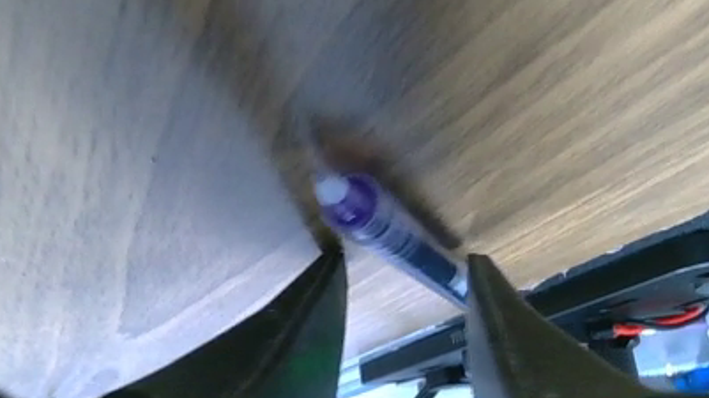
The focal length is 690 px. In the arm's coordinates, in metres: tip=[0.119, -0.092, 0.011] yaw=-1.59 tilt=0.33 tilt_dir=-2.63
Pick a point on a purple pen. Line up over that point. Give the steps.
Purple pen: pixel (356, 206)
Spot straight below the gripper: (404, 265)
Gap right in the picture ≈ -0.007 m
Gap up in the picture ≈ 0.039 m
Picture right, in the arm's axes = (cos(yaw), sin(yaw)) = (cos(-1.59), sin(-1.59)) = (-0.019, -1.000)
Picture up, in the arm's axes = (-sin(yaw), cos(yaw)) = (1.000, -0.019)
Move = gap right * picture right + gap up * picture up = -0.007 * (-0.019, -1.000) + 0.039 * (1.000, -0.019) = (0.039, 0.006) m
Goal = tip + move = (0.119, -0.092) + (0.039, 0.006) = (0.158, -0.086) m
Length of the move = sqrt(0.039^2 + 0.006^2) = 0.039 m
Lined up already (within 0.02 m)? 0.039 >= 0.02, so no
